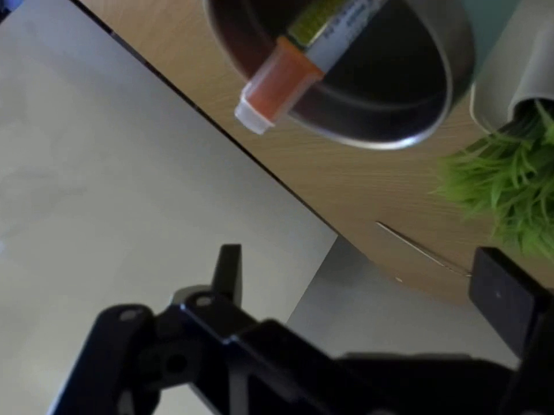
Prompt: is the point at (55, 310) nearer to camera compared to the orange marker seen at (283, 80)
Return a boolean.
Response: False

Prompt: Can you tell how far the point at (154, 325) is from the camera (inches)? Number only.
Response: 4.3

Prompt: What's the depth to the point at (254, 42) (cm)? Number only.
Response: 16.9

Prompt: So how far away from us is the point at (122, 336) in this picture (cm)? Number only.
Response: 9.9

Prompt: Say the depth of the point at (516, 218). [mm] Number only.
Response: 207

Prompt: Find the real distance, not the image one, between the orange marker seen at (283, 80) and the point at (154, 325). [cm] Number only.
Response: 9.9

